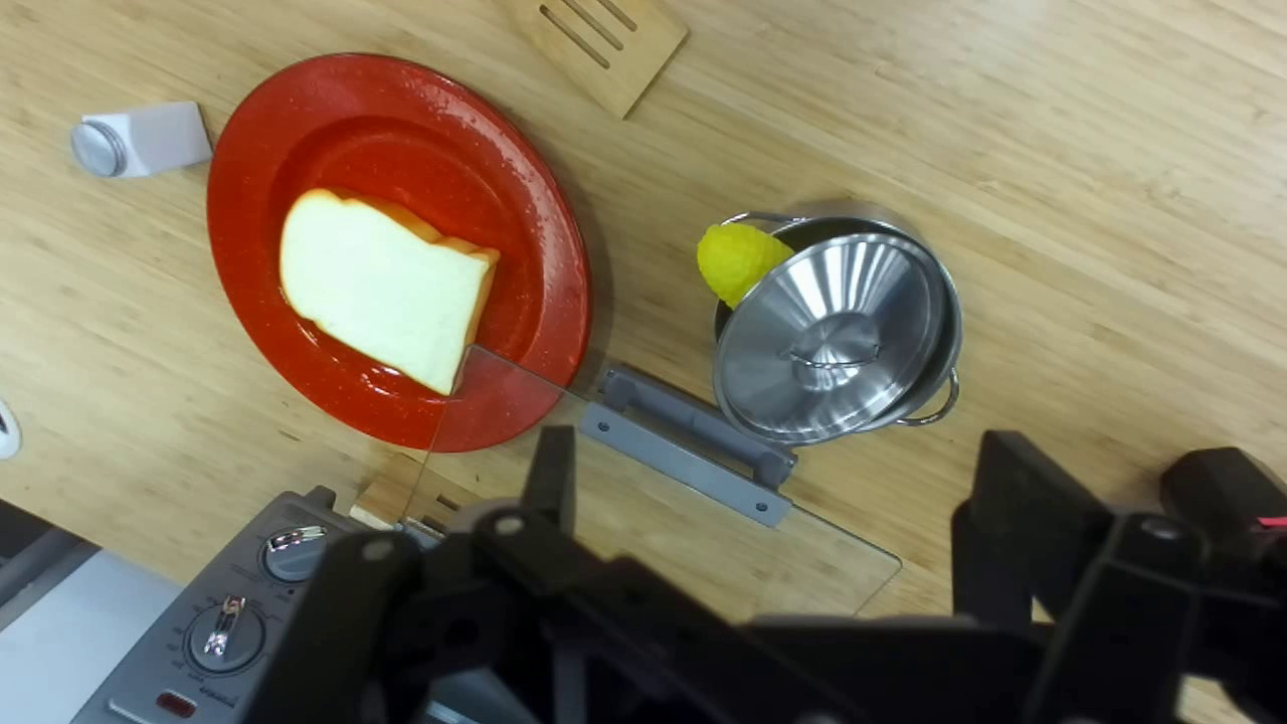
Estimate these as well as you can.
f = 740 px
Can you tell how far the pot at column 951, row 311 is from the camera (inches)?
Approx. 14.2 in
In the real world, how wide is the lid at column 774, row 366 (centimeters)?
Approx. 12.2 cm
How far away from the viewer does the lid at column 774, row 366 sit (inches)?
Approx. 14.1 in
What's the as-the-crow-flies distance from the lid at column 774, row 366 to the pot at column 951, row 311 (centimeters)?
Approx. 9.1 cm
